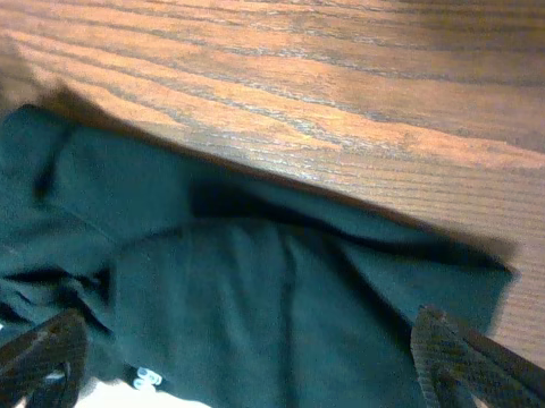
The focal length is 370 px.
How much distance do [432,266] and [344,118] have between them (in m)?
0.104

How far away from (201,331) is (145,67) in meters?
0.182

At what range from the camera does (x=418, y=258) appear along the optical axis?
23.1 centimetres

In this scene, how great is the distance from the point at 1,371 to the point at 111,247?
0.652 ft

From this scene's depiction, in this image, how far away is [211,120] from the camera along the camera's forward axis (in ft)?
0.802

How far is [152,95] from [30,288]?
0.165 metres

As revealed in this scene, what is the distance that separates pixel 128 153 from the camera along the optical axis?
0.246m

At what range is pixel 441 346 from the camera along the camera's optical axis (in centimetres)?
8.2

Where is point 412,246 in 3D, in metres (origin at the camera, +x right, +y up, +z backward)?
(0.085, -0.026, -0.231)

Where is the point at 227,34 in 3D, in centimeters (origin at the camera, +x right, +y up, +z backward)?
(-2.9, 11.0, -23.5)

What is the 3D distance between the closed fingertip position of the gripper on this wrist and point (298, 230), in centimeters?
14.3

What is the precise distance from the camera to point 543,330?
8.92 inches

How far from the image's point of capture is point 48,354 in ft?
0.249

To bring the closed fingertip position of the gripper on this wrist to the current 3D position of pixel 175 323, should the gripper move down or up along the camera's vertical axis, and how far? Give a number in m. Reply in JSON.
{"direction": "down", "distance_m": 0.044}

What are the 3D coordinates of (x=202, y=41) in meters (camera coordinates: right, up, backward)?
(-0.046, 0.107, -0.238)

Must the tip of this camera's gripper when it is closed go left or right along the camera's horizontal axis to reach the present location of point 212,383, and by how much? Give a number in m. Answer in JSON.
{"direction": "left", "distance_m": 0.031}

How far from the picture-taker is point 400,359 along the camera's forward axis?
0.231m

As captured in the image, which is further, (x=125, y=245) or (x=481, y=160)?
(x=125, y=245)

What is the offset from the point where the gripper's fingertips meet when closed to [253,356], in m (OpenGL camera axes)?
(-0.005, -0.063, -0.140)

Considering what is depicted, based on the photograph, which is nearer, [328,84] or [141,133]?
[328,84]

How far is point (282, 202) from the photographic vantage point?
0.791ft

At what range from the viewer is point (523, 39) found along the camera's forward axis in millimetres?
208

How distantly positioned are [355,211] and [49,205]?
208 mm

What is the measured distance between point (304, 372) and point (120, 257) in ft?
0.470

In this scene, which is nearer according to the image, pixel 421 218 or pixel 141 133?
pixel 421 218
